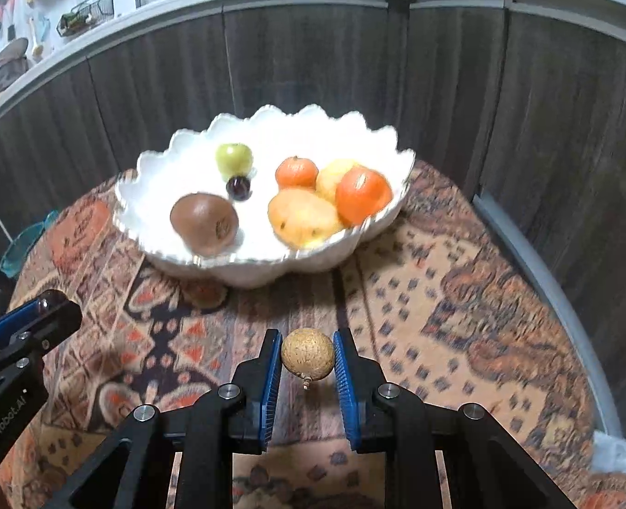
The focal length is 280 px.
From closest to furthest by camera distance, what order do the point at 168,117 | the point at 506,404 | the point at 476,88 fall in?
the point at 506,404, the point at 476,88, the point at 168,117

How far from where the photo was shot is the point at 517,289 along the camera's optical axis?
202mm

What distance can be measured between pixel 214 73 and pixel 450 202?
0.623m

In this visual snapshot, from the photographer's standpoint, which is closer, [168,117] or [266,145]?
[266,145]

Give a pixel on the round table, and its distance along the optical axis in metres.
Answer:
(463, 277), 0.215 metres

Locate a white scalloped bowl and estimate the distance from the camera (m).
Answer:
(155, 166), 0.278 m

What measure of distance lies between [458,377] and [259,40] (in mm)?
735

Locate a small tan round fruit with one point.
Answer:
[307,352]

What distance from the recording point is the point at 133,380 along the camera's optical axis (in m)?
0.158

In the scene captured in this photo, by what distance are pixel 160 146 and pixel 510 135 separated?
2.676 feet

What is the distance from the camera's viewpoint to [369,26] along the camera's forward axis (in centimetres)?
52.1

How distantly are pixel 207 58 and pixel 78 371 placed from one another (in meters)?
0.696

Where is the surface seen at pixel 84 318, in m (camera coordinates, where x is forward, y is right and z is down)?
(0.192, -0.206, 0.056)

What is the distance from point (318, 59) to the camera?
1.906 feet

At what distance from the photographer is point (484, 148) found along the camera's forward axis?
0.379 meters

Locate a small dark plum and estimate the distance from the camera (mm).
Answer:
(238, 187), 284 mm

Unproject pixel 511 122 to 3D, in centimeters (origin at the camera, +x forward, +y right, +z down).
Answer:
(30.1, 28.4, -19.1)

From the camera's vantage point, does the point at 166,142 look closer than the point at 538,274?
No

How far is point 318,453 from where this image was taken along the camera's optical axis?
0.131 m

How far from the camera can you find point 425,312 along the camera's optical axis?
0.194 meters

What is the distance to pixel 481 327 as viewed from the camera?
0.180 metres
